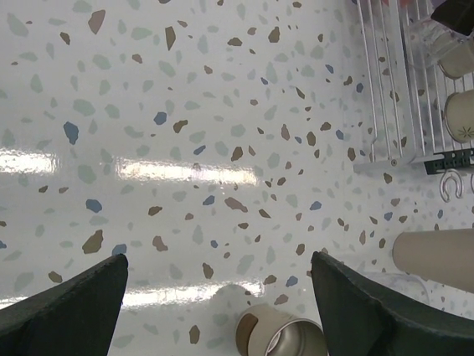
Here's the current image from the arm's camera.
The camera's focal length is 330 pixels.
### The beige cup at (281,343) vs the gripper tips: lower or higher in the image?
Lower.

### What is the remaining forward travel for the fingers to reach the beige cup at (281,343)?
50 millimetres.

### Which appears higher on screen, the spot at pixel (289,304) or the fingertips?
The fingertips.

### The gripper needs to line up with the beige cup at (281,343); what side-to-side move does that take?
60 millimetres to the right.

